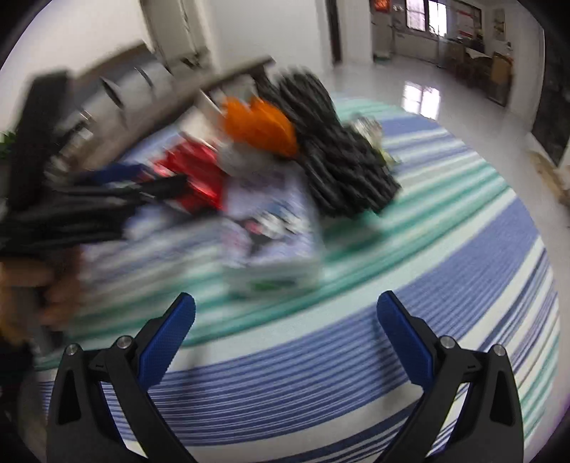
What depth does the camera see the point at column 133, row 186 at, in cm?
approximately 10.8 centimeters
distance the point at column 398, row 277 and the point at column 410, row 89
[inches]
approximately 103.6 inches
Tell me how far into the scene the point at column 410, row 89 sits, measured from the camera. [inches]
approximately 67.8 inches
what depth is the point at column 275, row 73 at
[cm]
approximately 211.0 centimeters
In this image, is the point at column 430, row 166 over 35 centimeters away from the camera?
no
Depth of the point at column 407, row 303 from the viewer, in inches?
approximately 4.8 inches
